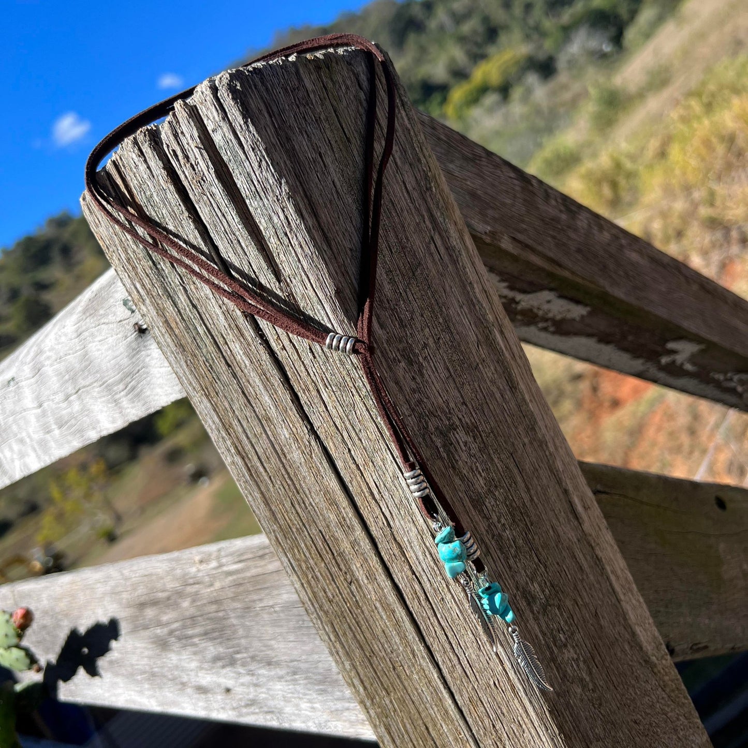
The estimated width of the diagonal wooden beam located at x=346, y=443 is 110 millimeters.
Along its longest axis, the silver feather charm located at x=477, y=608 measures 29 millimeters.
Relative to the camera, the diagonal wooden beam located at x=346, y=443 sits at a depth of 350 millimeters.
The z-distance from the camera to the silver feather charm located at x=477, y=608 is 350 millimeters.
